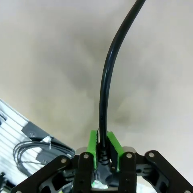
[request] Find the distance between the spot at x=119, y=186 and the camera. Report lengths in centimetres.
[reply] 7.1 cm, roughly.
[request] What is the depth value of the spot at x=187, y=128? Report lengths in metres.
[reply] Around 0.186 m.
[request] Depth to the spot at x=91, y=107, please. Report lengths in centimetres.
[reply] About 17.0 cm.
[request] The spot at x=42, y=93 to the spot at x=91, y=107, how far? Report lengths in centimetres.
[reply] It's about 6.0 cm.
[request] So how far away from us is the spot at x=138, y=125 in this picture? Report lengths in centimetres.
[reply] About 18.1 cm from the camera.
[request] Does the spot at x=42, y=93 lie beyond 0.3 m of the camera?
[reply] Nope.
